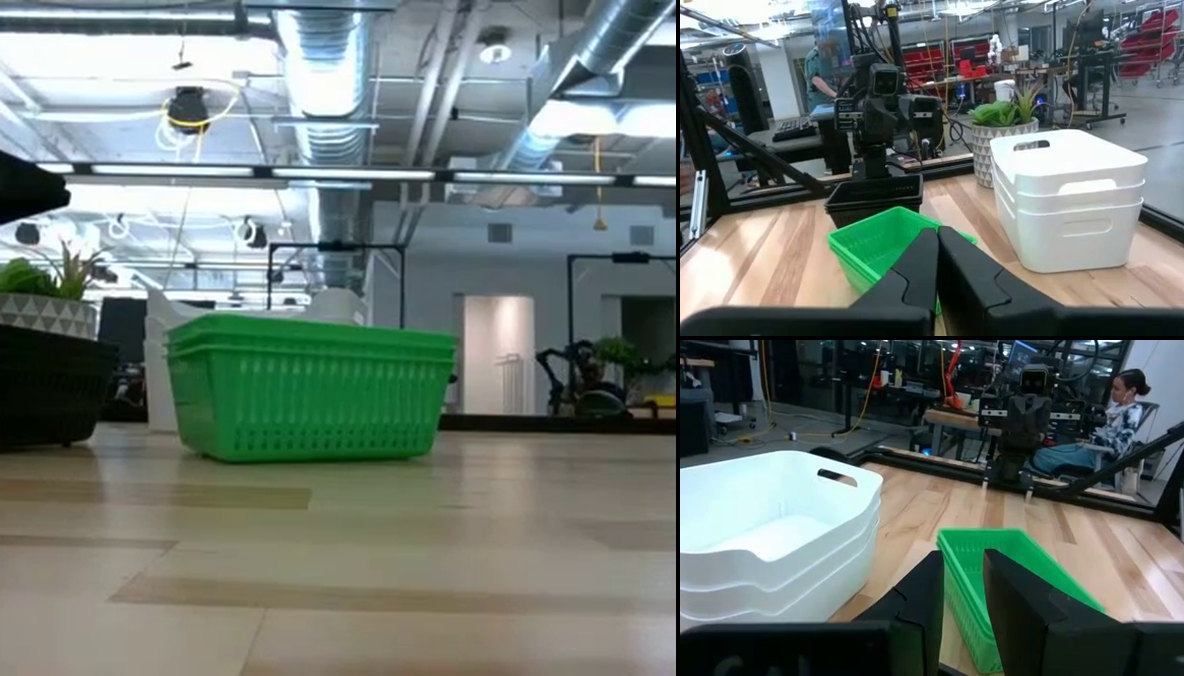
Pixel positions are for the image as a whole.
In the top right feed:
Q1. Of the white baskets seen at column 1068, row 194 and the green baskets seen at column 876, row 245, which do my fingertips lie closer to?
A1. The white baskets.

